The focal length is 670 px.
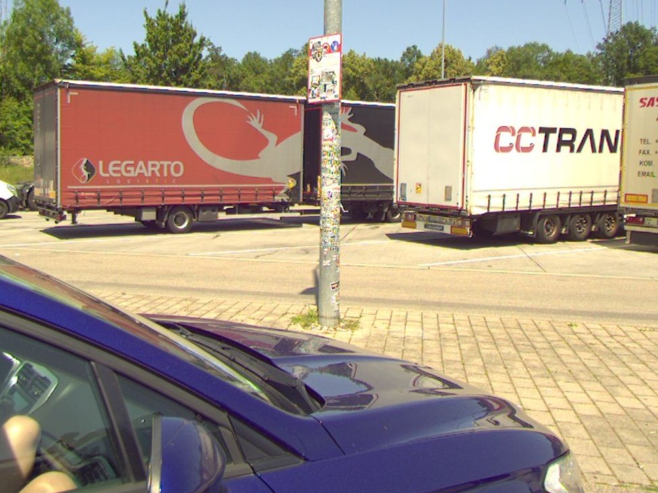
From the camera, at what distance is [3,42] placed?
1506 inches

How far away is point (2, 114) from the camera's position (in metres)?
38.9

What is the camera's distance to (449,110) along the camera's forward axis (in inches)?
648

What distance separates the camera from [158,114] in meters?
17.9

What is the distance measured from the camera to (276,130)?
20425 mm

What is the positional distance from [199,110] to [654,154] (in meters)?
11.6

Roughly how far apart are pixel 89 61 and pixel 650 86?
106ft

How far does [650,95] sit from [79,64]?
33231mm

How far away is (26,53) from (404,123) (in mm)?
29686

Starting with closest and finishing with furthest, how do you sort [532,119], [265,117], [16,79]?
[532,119] < [265,117] < [16,79]

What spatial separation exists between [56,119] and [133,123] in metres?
2.10

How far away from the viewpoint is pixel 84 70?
39.8 m

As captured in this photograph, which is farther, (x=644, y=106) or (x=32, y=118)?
(x=32, y=118)

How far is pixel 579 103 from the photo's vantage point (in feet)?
61.5

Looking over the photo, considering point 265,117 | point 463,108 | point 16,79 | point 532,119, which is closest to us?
point 463,108

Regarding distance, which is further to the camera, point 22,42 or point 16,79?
point 16,79

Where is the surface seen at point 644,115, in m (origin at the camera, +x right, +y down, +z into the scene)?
(7.35, -3.02, 16.73)

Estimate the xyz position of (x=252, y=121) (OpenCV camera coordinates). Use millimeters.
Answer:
(-2343, -3642, 19870)

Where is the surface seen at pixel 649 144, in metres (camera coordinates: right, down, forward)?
(7.43, -2.34, 16.71)

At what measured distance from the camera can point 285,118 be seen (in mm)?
20658

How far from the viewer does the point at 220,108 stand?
62.8 feet

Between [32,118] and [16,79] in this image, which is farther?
[16,79]

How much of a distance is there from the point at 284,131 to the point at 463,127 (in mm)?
6312
